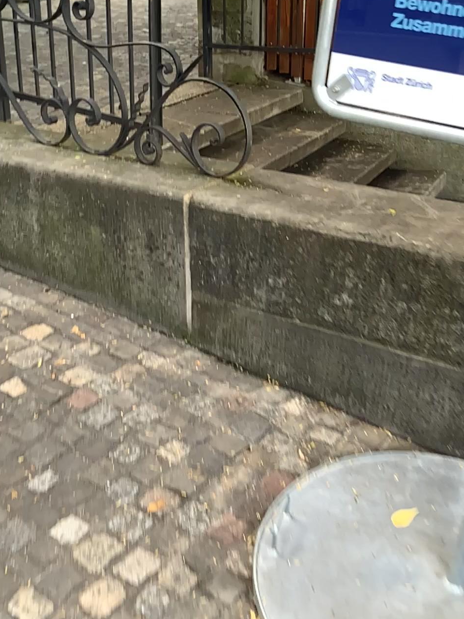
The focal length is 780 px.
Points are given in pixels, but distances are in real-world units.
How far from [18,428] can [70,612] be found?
692 millimetres

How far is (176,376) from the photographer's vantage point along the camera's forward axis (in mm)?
2595

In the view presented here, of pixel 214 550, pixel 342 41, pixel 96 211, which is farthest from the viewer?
pixel 96 211

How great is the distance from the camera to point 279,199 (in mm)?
2488

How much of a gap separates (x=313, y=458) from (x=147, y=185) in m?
1.06

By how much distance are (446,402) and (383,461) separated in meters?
0.26

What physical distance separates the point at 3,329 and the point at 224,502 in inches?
44.2

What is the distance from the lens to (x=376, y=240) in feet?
7.31

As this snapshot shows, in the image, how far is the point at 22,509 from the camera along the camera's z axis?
1998 millimetres

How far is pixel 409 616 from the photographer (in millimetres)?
1743

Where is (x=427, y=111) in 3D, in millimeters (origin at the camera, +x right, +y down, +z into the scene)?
(372, -376, 1477)

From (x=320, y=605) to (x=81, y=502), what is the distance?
2.20 ft

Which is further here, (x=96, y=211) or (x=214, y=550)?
(x=96, y=211)

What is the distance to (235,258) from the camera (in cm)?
251

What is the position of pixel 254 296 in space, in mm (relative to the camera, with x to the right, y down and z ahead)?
(72, -44, 2521)

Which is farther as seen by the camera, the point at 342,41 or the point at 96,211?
the point at 96,211

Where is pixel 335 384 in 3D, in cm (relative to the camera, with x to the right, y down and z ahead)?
(32, 23, 246)

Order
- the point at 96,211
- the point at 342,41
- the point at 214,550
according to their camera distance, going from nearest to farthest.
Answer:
1. the point at 342,41
2. the point at 214,550
3. the point at 96,211

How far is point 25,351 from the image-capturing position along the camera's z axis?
2.65 metres

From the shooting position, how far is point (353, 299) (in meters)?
2.32

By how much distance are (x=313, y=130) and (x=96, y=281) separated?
2337 mm

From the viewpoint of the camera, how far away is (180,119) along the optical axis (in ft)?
14.6

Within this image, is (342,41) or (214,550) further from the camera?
(214,550)
